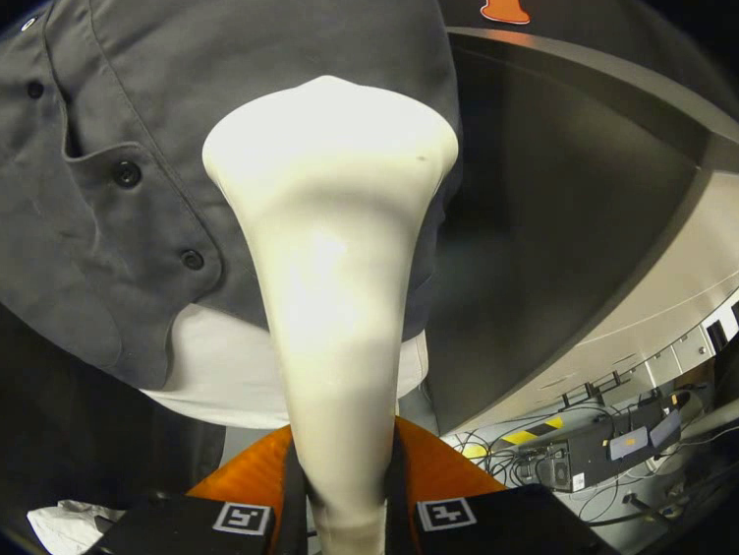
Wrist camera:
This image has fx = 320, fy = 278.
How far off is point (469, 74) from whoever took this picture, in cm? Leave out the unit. 13.6
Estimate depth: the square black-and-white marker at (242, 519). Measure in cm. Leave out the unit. 5.0
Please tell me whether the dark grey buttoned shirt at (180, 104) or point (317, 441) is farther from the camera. dark grey buttoned shirt at (180, 104)
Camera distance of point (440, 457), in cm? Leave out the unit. 9.0
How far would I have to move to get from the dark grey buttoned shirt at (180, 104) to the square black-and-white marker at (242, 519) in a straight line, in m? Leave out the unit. 0.176
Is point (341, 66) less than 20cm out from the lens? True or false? true
